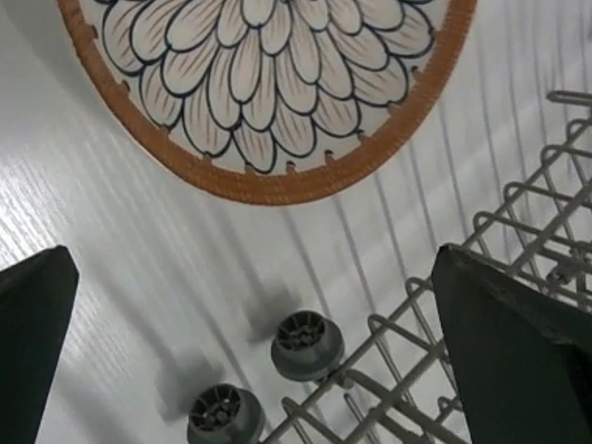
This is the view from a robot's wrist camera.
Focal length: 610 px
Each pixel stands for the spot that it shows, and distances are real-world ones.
Query: what is distance between the point at column 514, row 404 and the point at column 145, row 349
Reply in plain English.
Result: Going straight from the point at column 514, row 404 to the point at column 145, row 349 covers 0.190 metres.
Query: From where this photo was taken, how far away is the point at column 318, row 413? Reply in plain English.
Result: From the lens, the point at column 318, row 413 is about 0.345 metres away.
Query: Need the farther of the point at column 348, row 284 and the point at column 454, row 371 from the camera. Reply in plain English.
Result: For the point at column 348, row 284 versus the point at column 454, row 371, the deeper object is the point at column 348, row 284.
